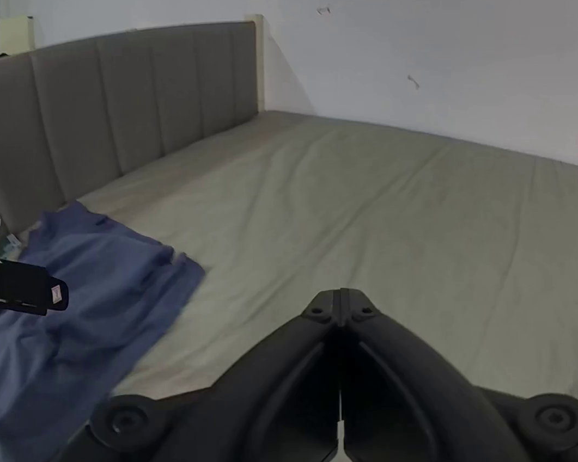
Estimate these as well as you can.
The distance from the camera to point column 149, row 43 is 25 inches.
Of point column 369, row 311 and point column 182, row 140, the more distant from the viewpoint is point column 182, row 140.
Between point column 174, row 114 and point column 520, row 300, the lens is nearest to point column 520, row 300.
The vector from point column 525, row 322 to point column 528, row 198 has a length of 15 inches.
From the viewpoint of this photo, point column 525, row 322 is 13 inches away.
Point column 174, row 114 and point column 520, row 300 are 35 inches apart.
